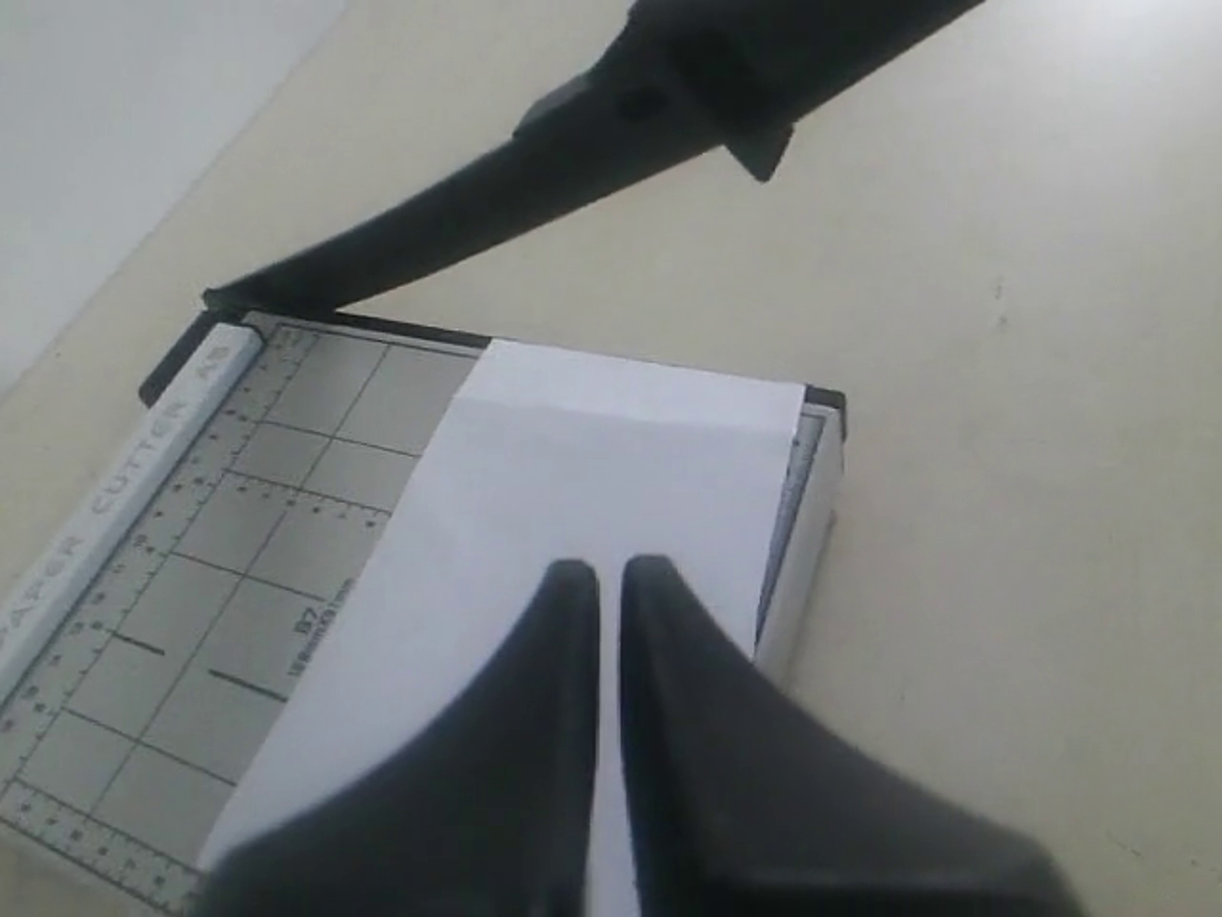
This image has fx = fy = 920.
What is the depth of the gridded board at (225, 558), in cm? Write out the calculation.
Actual size ≈ 17.7 cm
Edge pixels: (66, 859), (344, 334)
Size in the image = sqrt((344 - 66)^2 + (859 - 334)^2) = 594 px
Distance = focal length * actual size / size in the image = 920 * 17.7 / 594 = 27.4 cm
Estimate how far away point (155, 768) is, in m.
0.25
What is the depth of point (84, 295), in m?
0.45
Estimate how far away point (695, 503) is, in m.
0.26
